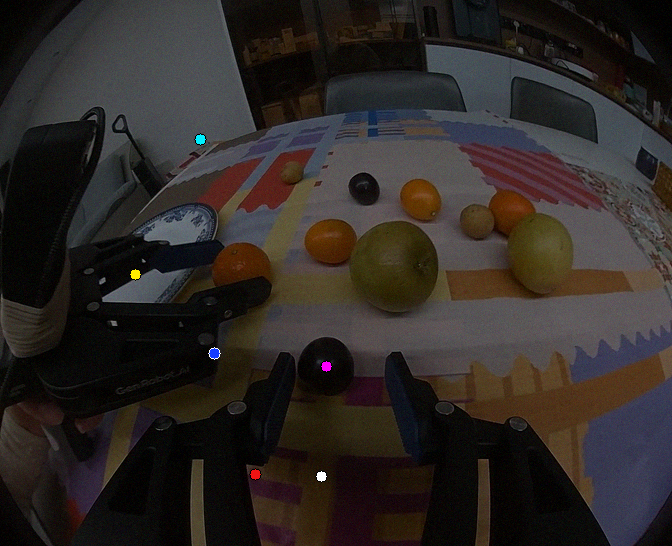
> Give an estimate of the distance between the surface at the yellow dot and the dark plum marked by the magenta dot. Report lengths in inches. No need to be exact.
That's roughly 5 inches.
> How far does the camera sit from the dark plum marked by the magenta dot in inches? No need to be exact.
Around 4 inches.
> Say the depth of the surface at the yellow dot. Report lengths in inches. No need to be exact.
Estimated at 5 inches.
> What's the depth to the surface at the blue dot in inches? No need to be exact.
I'd estimate 4 inches.
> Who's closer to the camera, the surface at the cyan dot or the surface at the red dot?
The surface at the red dot is closer.
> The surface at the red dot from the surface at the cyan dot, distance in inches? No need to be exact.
Around 75 inches, point to point.
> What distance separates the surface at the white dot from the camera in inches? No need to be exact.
4 inches from the camera.
